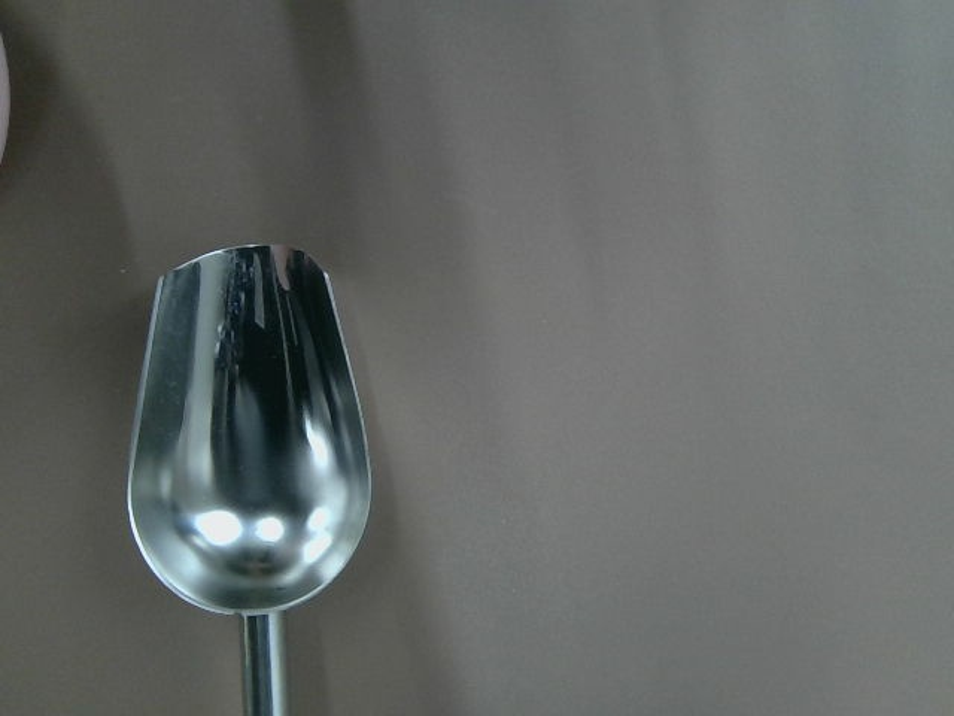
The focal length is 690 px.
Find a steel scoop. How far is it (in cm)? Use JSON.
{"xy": [246, 434], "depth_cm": 28.4}
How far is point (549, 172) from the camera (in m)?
0.293
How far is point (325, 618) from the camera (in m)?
0.322
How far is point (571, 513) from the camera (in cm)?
31.5
